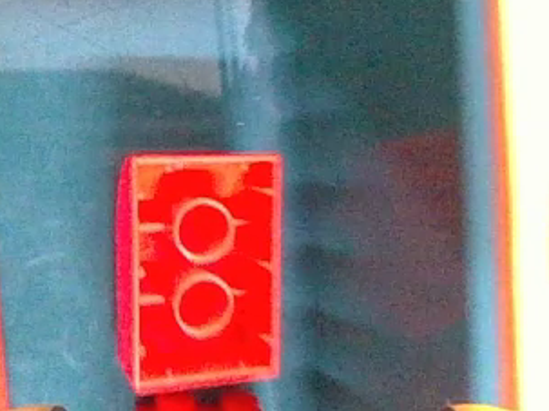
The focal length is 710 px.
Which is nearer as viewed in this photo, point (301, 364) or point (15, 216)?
point (15, 216)

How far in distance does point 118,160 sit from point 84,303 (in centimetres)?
3.3

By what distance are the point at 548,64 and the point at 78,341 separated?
14.7cm

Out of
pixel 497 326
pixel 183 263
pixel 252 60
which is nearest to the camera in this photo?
pixel 497 326

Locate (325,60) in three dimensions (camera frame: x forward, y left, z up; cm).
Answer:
(15.1, -1.1, 3.1)

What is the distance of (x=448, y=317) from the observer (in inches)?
5.05

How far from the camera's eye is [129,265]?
14.1cm

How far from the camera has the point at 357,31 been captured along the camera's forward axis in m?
0.141

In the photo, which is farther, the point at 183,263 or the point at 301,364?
the point at 301,364

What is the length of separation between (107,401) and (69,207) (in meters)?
0.046

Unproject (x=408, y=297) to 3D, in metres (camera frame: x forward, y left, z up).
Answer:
(0.137, -0.026, -0.018)

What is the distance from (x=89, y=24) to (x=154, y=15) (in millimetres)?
15

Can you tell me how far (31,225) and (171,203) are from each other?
34 millimetres

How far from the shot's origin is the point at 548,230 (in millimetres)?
206

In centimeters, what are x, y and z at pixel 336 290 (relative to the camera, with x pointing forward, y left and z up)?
(15.9, -1.4, -1.9)

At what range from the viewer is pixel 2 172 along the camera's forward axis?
149 millimetres

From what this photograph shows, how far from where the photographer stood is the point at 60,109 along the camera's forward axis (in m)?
0.152

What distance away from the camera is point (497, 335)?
0.407ft

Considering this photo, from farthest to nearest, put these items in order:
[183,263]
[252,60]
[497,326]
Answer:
1. [252,60]
2. [183,263]
3. [497,326]

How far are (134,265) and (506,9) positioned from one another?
0.271ft

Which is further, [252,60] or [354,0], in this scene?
[252,60]

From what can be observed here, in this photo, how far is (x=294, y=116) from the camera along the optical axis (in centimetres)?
16.4

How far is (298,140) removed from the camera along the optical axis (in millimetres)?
164
